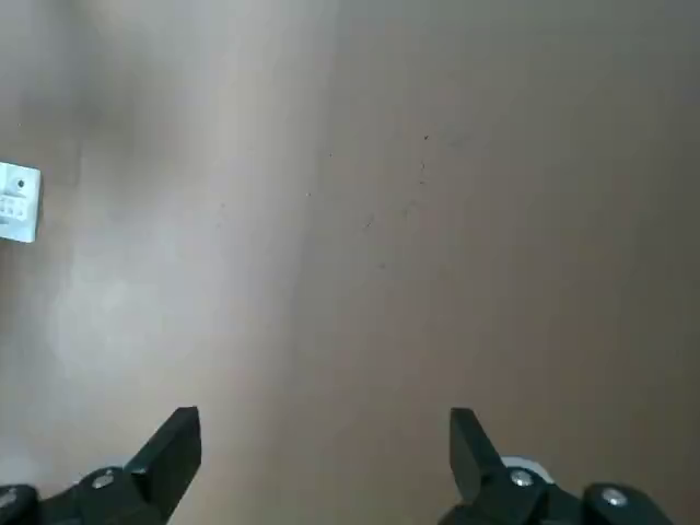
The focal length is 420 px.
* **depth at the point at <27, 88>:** 54.8 cm
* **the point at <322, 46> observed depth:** 52.4 cm
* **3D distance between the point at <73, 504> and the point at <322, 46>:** 54.2 cm
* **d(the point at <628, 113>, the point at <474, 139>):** 18.9 cm
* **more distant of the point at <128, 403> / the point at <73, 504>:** the point at <128, 403>
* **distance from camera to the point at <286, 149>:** 54.3 cm
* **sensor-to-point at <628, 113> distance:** 51.6 cm
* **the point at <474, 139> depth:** 52.9 cm
